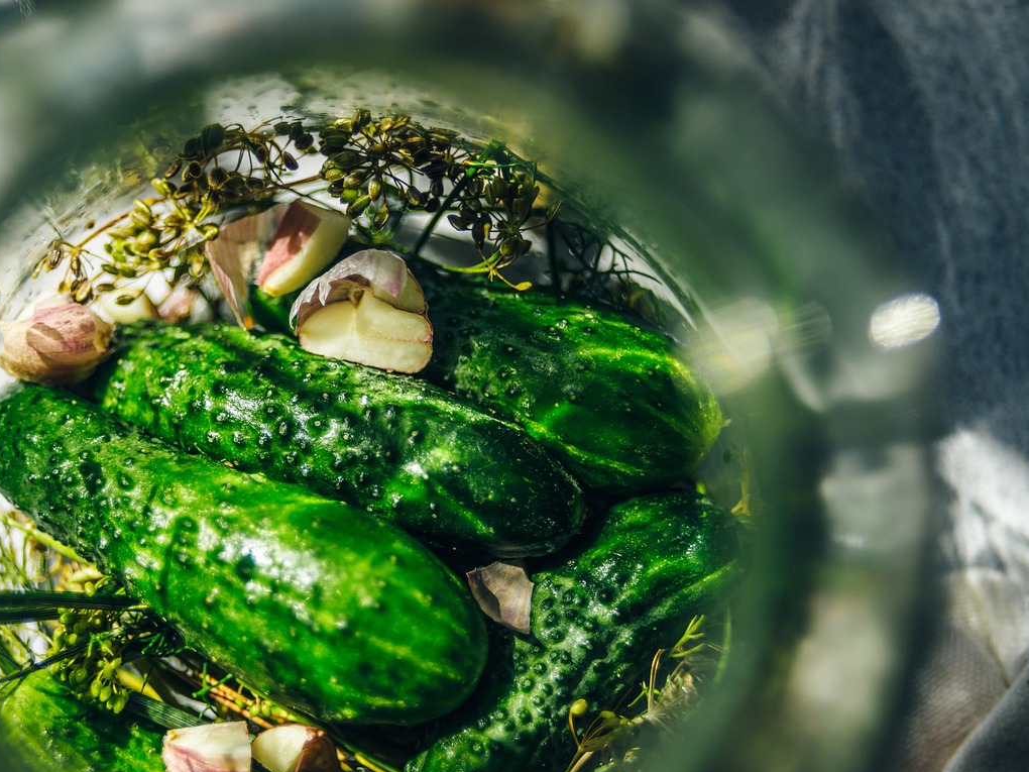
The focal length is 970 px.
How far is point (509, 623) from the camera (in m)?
0.188
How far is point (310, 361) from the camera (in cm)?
19.9
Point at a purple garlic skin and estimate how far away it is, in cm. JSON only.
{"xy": [53, 342], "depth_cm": 20.0}
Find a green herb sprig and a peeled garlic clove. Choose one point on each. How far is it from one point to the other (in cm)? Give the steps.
Green herb sprig: pixel (344, 175), depth: about 18.4 cm
Peeled garlic clove: pixel (366, 314), depth: about 19.1 cm
Gap in the image plane: about 2.6 cm
Depth gap = 19.1 - 18.4 = 0.7 cm
Distance = sqrt(gap in the image plane^2 + depth gap^2) = sqrt(2.6^2 + 0.7^2) = 2.7 cm
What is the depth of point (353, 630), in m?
0.170
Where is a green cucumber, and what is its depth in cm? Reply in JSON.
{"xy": [243, 565], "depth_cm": 17.5}
